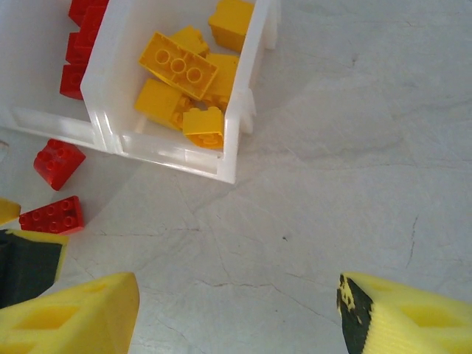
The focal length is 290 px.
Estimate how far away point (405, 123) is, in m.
0.257
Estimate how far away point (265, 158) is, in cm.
27.3
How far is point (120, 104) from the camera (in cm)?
24.9
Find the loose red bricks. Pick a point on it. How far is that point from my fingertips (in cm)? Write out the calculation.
Where the fingertips would meet: pixel (237, 287), depth ≈ 9.3 cm
Loose red bricks: pixel (58, 162), depth ≈ 28.9 cm
Forward = object depth − fingertip depth = 28.9 − 9.3 = 19.6 cm
Right of the fingertips ≈ -17.6 cm
Down from the fingertips ≈ -5.1 cm
Straight-line distance = √(forward² + right² + down²) = √(19.6² + (-17.6)² + (-5.1)²) = 26.8 cm
